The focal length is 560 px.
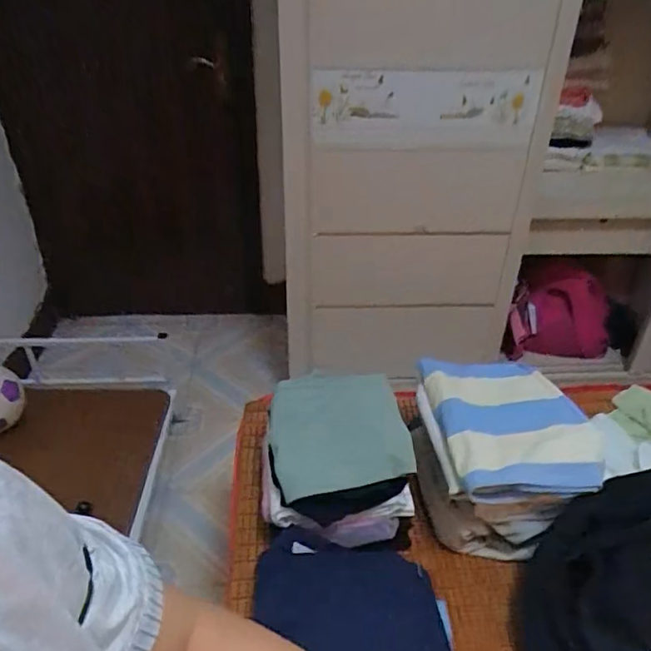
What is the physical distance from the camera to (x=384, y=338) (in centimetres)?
199.4

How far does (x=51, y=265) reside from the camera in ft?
8.258

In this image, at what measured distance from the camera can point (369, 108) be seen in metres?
1.511

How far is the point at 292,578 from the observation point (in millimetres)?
870

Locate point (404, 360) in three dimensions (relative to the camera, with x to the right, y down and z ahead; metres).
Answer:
(0.293, 0.132, 2.090)

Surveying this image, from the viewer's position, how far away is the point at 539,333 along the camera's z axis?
2.229 meters

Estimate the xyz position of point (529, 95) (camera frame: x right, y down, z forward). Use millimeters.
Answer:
(554, -627, 1531)

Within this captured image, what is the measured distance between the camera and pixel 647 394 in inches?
51.54

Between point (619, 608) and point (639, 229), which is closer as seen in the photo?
point (619, 608)

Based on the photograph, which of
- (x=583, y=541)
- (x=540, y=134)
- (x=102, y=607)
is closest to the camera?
(x=102, y=607)

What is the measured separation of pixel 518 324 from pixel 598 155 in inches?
26.96

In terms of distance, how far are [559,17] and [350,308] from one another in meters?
0.987

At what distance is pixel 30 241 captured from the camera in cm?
211.5

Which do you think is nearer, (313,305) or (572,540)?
(572,540)

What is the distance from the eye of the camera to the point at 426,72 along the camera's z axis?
1462mm

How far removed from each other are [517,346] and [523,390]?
1.285 meters

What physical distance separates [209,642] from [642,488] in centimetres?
82.1

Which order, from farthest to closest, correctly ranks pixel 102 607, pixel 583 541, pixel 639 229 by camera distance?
1. pixel 639 229
2. pixel 583 541
3. pixel 102 607

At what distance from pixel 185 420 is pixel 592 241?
59.19 inches

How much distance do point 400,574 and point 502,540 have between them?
0.704 feet

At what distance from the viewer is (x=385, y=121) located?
154.7cm

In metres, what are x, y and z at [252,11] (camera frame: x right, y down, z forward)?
(-0.146, -0.629, 1.125)

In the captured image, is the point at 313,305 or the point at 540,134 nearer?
the point at 540,134
